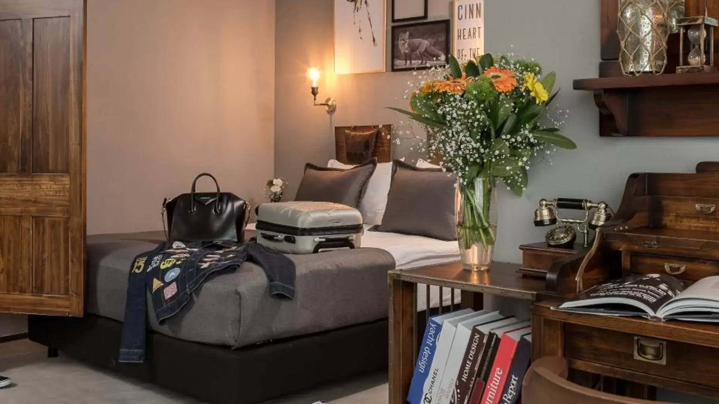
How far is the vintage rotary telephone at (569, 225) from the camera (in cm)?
210.4
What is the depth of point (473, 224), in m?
2.244
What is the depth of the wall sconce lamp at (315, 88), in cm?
594.9
